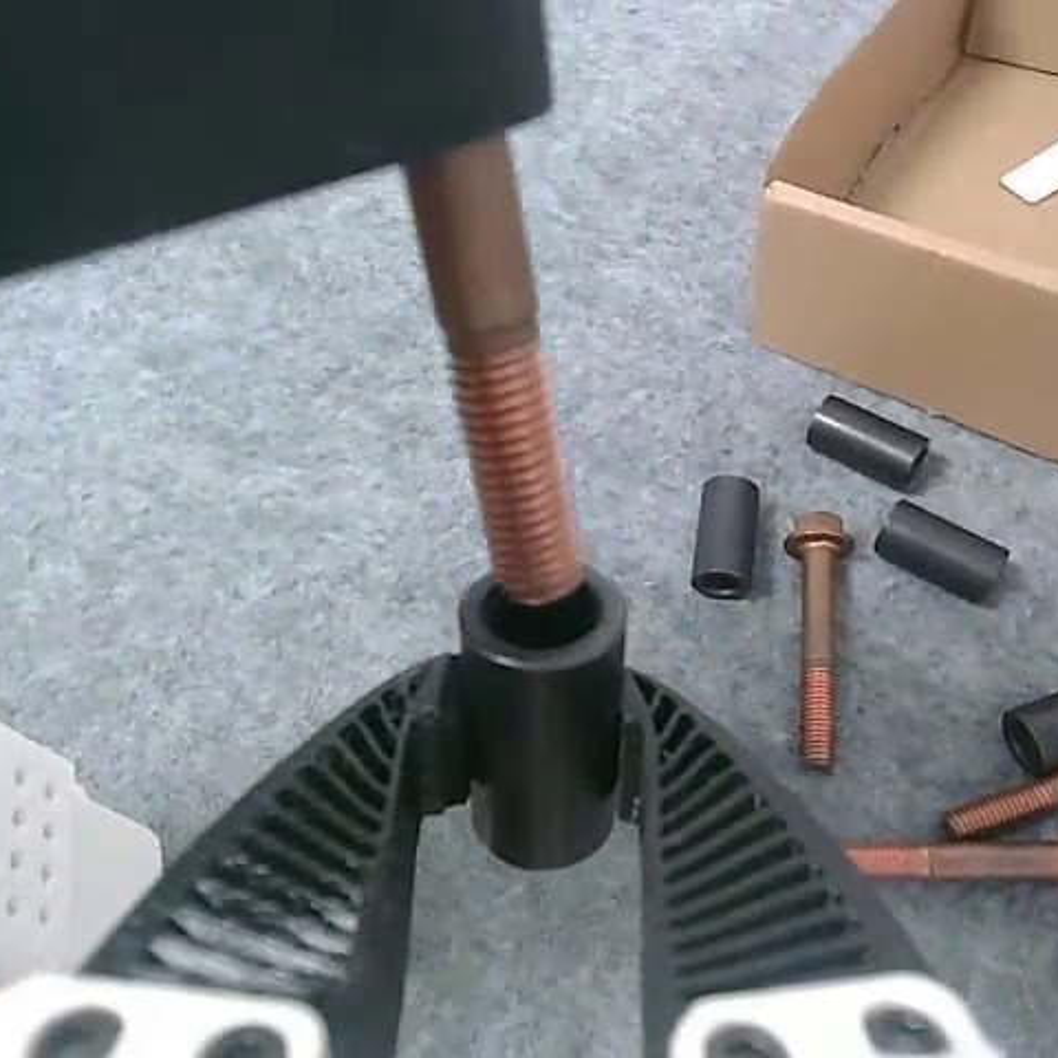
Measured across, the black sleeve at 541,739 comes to 2.0 centimetres.
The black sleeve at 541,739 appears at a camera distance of 11.9 centimetres.
